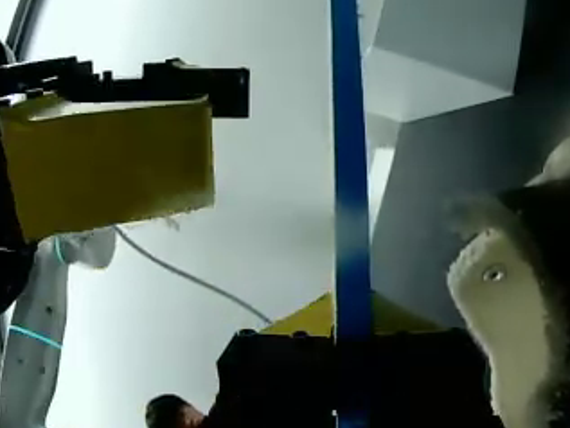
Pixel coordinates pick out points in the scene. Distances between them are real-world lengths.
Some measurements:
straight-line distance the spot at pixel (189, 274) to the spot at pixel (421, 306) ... 137.1 centimetres
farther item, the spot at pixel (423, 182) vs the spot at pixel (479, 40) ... the spot at pixel (423, 182)
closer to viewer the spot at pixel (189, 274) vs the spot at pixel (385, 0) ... the spot at pixel (385, 0)
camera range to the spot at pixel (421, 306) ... 42.0 centimetres
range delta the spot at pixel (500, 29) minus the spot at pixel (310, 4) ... -113.9 centimetres
